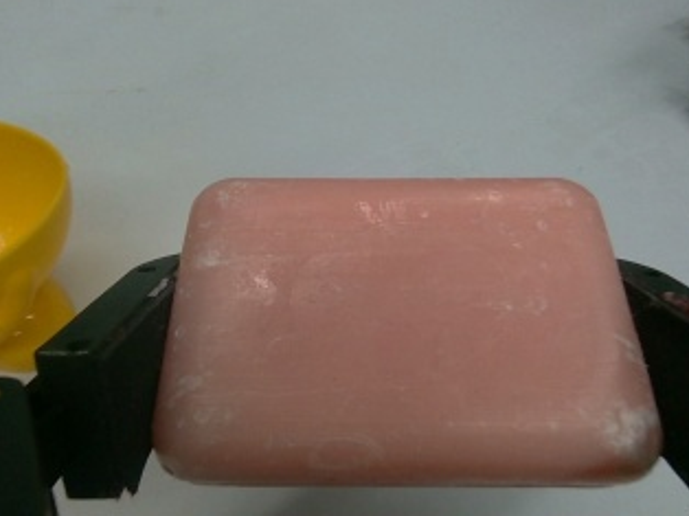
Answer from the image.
Operator: Can you tell how far the pink soap bar is from the camera?
A) 0.016 metres
B) 0.034 metres
C) 0.151 metres
D) 0.072 metres
Robot: D
Operator: Determine the physical width of the pink soap bar.
A) 0.049 metres
B) 0.081 metres
Robot: A
Operator: Please, the length of the pink soap bar?
A) 0.044 metres
B) 0.073 metres
C) 0.027 metres
D) 0.016 metres
Robot: B
